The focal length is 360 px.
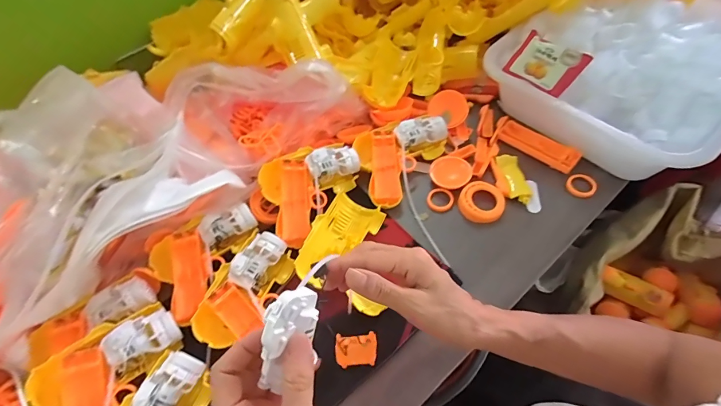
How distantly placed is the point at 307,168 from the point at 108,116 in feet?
0.858

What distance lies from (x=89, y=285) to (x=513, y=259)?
1.596ft

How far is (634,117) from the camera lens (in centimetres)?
44.7

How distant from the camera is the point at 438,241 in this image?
0.460 meters

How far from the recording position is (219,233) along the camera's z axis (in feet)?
1.514

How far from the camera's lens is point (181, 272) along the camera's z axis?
1.461 ft

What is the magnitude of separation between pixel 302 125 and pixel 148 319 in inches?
12.50

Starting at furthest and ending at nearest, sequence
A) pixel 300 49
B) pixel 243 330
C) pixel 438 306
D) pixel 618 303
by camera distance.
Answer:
1. pixel 618 303
2. pixel 300 49
3. pixel 243 330
4. pixel 438 306

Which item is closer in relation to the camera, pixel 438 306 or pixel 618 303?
pixel 438 306

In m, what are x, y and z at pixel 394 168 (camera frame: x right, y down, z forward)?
(0.047, -0.048, 0.509)

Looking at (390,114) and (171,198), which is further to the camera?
(390,114)

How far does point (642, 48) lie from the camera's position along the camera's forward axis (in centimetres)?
46.1

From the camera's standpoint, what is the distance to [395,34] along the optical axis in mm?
619

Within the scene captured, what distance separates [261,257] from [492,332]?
0.870ft

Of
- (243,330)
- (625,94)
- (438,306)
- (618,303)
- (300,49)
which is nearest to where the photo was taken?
(438,306)

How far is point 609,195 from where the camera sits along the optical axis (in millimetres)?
472

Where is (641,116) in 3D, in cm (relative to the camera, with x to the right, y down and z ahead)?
(34.6, -10.6, 44.3)

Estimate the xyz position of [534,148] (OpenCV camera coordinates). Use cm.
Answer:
(24.7, -7.7, 51.2)

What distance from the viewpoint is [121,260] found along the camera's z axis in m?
0.470

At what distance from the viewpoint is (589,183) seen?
0.480m

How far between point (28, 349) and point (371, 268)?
401mm

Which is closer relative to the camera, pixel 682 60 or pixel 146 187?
pixel 146 187

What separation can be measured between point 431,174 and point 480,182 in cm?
6.5
